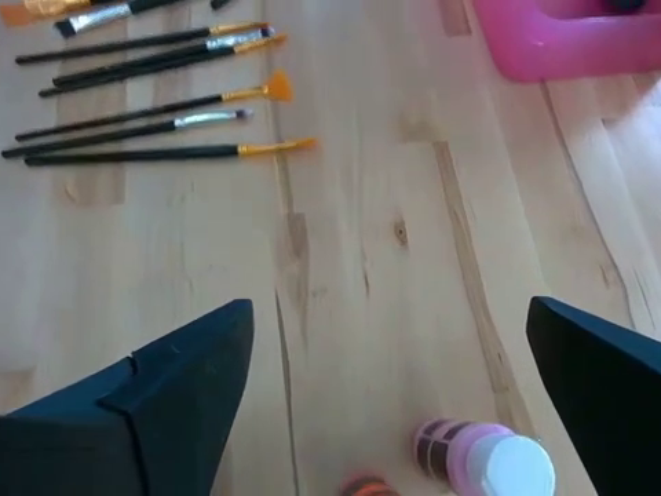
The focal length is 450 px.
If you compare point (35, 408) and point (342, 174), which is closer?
point (35, 408)

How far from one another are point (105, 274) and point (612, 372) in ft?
0.875

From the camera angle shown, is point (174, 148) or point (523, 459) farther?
point (174, 148)

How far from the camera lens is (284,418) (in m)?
0.251

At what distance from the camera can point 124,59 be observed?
321 mm

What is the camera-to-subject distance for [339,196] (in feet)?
0.979

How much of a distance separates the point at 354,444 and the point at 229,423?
175 millimetres

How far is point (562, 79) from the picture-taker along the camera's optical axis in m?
0.346

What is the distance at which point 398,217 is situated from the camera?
296mm

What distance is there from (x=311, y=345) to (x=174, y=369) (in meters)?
0.197

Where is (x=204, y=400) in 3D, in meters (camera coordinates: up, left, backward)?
(-0.027, 0.022, -0.081)

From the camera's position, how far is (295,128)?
1.026 ft

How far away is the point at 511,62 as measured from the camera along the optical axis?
0.327m

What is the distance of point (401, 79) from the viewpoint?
1.098 ft

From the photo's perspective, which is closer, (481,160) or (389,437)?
(389,437)

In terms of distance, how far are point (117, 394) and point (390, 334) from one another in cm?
21.9

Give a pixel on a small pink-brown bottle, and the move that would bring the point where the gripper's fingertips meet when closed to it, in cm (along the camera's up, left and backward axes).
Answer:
[479,455], offset (-6.2, -4.0, -5.9)

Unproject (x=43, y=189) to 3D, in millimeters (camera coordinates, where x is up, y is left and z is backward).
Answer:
(36, 176, -285)
